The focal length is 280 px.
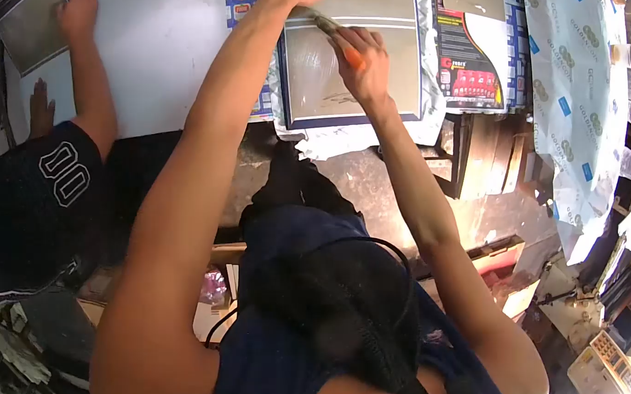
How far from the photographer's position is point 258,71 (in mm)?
296

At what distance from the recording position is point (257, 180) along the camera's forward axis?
1.498 m

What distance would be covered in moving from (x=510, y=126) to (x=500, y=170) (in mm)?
169

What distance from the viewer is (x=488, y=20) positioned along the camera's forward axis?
0.507 m

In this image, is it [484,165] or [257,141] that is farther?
[257,141]

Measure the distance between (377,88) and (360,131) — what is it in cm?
22.9

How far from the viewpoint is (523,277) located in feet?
5.729

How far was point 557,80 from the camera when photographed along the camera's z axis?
48.0 centimetres

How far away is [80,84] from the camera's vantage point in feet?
1.125

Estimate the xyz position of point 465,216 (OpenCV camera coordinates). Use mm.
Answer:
(1012, 151, 1719)

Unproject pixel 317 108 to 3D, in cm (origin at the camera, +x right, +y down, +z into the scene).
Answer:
(0.5, -17.8, 55.3)

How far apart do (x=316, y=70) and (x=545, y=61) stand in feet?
2.010

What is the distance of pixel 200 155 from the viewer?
22.5 cm

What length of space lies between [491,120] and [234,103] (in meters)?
0.844

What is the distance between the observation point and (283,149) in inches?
47.24

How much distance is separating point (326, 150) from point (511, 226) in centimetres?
204.4

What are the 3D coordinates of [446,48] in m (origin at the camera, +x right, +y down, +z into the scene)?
(0.310, -0.336, 0.538)

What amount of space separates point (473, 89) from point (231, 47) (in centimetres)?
58.3

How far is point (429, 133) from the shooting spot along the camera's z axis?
64.8 centimetres
